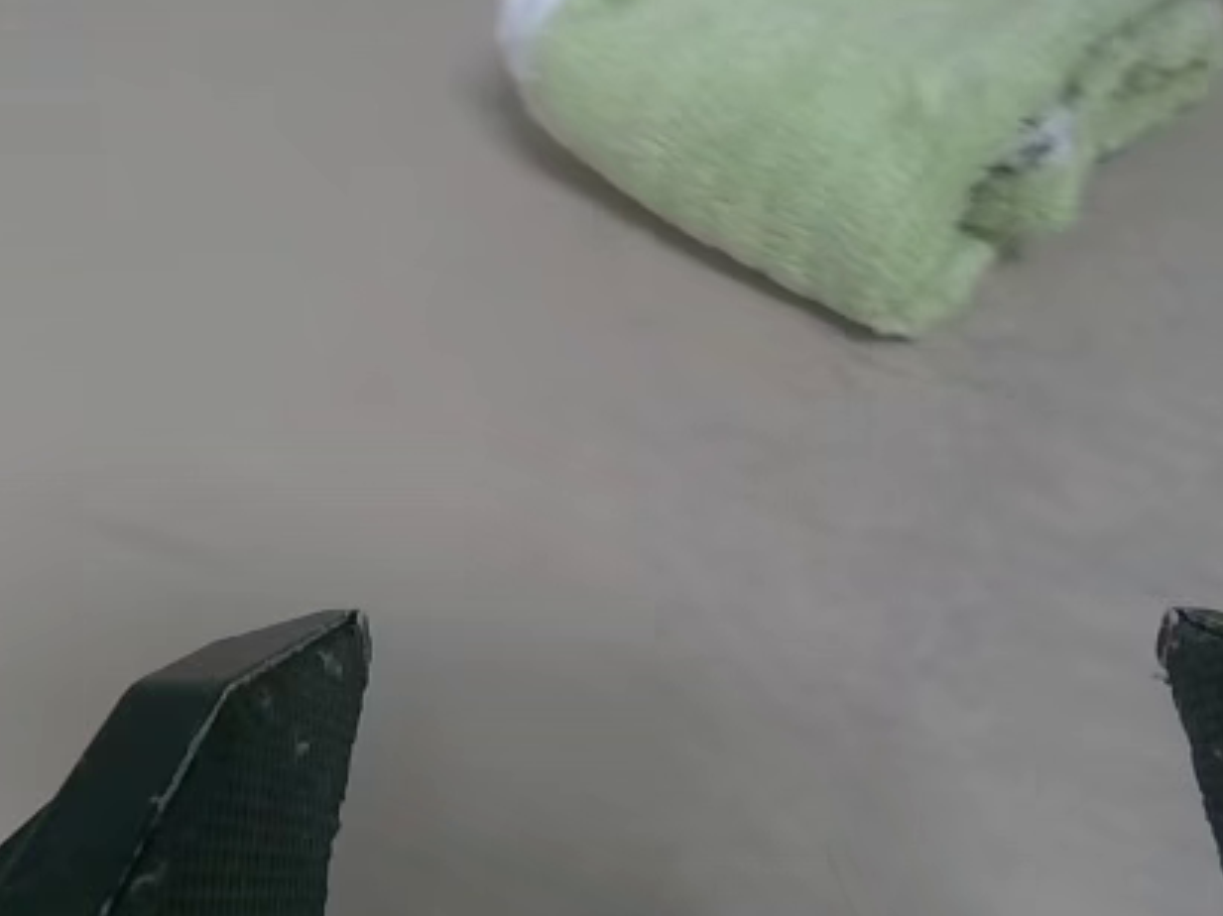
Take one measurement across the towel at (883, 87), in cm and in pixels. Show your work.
Physical size ~ 16.1 cm
Edges: (519, 87), (1209, 87)
Size in the image = 1209 - 519 = 690 px
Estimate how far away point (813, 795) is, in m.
0.170
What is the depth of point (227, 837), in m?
0.073
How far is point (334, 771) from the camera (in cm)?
9.6
